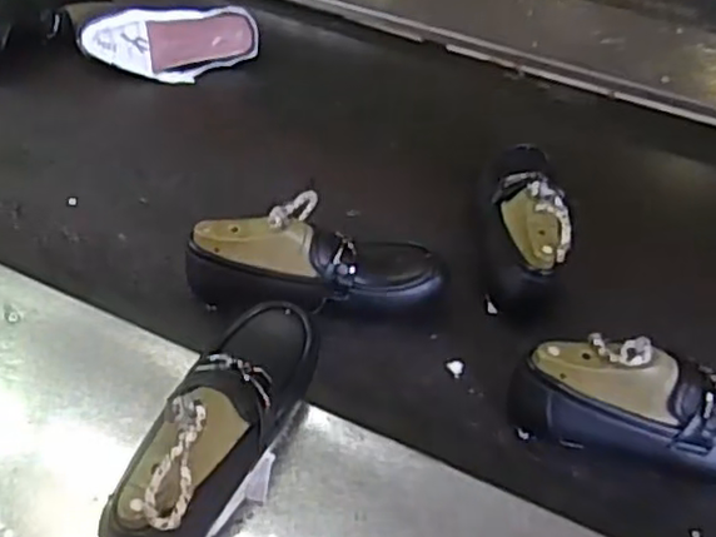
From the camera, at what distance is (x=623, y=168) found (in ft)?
3.29

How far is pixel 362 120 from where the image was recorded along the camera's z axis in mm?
1011

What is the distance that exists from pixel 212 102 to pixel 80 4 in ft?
0.82

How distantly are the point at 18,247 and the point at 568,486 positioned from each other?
1.830ft

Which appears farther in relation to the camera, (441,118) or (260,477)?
(441,118)

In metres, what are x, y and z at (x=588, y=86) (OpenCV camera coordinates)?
(0.304, -0.244, 1.128)

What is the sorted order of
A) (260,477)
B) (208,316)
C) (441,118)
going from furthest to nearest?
(441,118) → (208,316) → (260,477)

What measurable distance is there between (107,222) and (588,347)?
48.7 centimetres

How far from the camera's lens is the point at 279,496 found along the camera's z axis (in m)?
0.58

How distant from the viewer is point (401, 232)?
2.817ft

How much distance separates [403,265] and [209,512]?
303 mm

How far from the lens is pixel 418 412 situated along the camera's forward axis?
71.5cm

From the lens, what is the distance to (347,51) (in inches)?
44.74

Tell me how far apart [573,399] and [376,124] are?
472mm

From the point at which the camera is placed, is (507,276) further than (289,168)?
No

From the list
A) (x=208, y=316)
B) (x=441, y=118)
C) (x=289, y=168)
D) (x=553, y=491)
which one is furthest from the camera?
(x=441, y=118)

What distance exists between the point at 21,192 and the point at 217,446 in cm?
46.5

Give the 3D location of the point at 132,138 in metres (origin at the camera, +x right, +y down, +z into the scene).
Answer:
(-0.271, -0.156, 0.937)

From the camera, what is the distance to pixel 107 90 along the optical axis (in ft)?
3.32

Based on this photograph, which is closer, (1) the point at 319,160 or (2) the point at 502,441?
(2) the point at 502,441

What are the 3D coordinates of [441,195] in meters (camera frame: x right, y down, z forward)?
(0.090, -0.081, 0.916)

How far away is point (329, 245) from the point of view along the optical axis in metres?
0.72

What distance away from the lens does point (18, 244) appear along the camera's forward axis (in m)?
0.78
